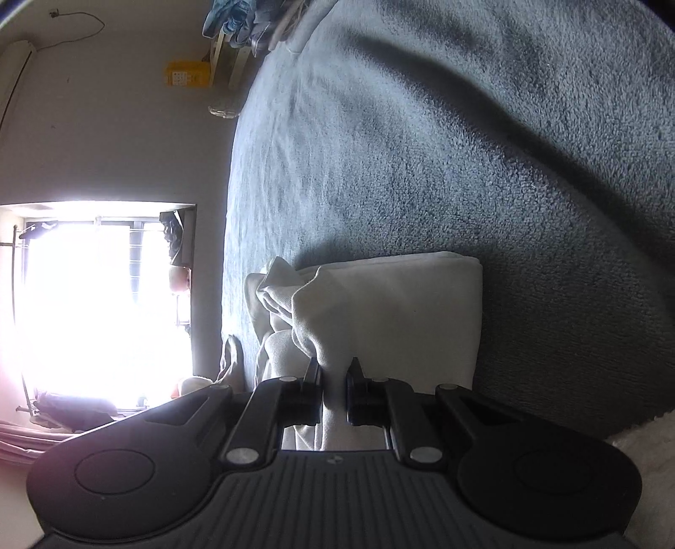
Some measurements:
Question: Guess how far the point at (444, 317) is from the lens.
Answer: approx. 11.9 centimeters

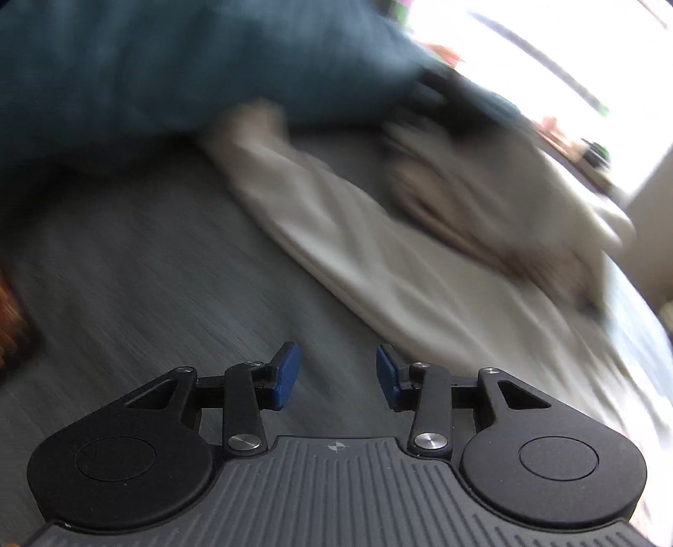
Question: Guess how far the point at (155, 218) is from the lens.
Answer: approx. 21.3 centimeters

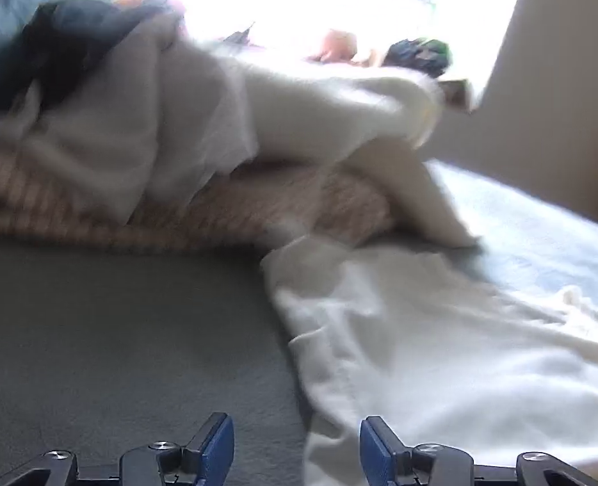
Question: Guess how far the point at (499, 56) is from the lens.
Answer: approx. 153.3 centimeters

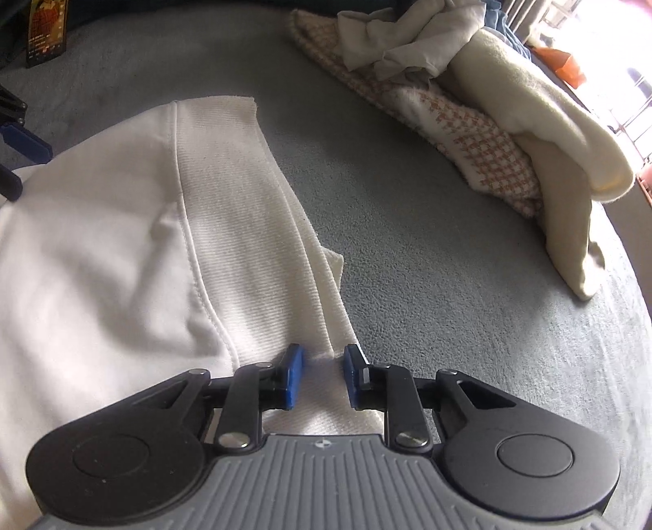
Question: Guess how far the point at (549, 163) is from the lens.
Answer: approx. 24.0 centimeters

